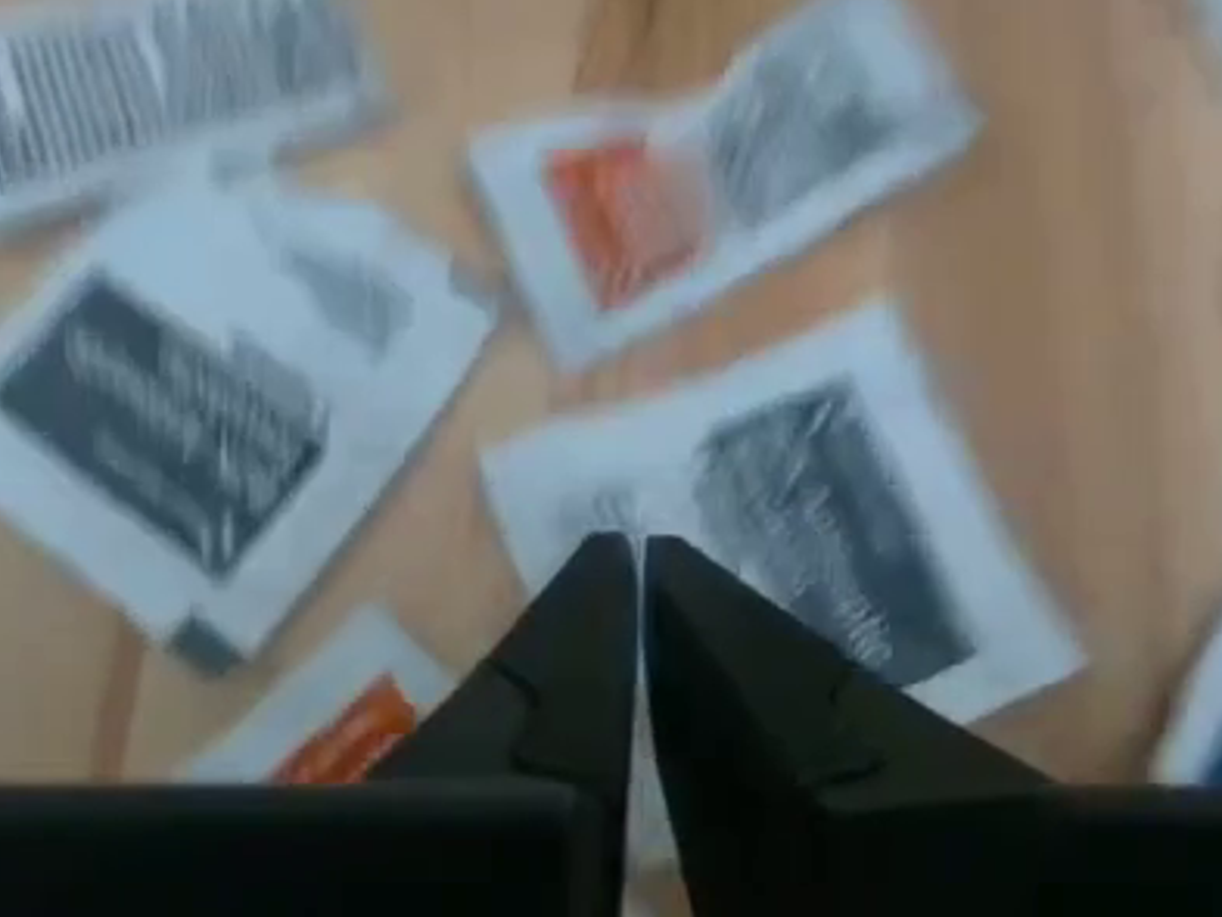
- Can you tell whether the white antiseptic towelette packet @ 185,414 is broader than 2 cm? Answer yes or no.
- yes
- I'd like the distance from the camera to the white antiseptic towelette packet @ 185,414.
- 12 cm
